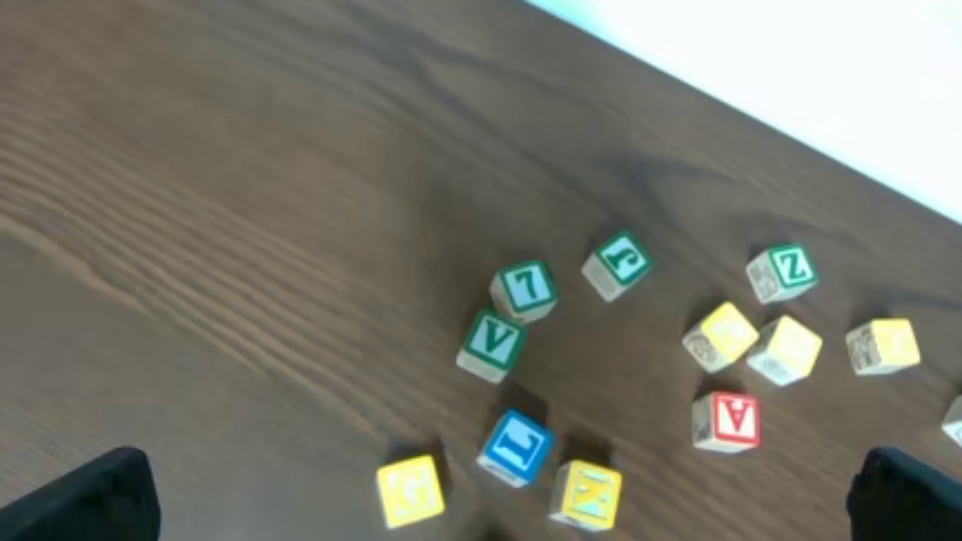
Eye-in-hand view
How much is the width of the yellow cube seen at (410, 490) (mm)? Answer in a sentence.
The span of the yellow cube seen at (410, 490) from edge to edge is 30 millimeters.

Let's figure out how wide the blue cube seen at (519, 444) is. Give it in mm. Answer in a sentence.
The estimated width of the blue cube seen at (519, 444) is 33 millimeters.

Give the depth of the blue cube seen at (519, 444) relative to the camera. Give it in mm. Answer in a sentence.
The picture puts the blue cube seen at (519, 444) at a depth of 402 millimeters.

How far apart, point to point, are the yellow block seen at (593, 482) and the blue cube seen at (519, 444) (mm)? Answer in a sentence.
The 3D distance between the yellow block seen at (593, 482) and the blue cube seen at (519, 444) comes to 46 millimeters.

